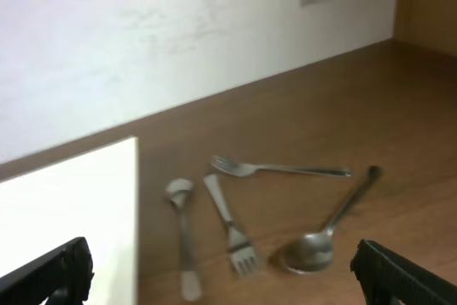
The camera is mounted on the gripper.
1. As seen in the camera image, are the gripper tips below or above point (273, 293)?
above
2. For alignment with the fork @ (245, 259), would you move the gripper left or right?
right
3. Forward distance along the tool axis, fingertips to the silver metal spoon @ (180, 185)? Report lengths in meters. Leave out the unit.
0.274
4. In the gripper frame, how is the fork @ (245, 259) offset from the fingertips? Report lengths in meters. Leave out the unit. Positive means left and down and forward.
-0.023, +0.152, +0.143
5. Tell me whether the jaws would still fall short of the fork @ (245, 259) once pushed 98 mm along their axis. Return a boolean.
true
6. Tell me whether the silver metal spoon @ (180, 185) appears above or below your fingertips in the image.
above
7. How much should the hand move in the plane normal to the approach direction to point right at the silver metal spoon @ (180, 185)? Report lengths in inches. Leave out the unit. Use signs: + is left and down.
+2.5, +5.6
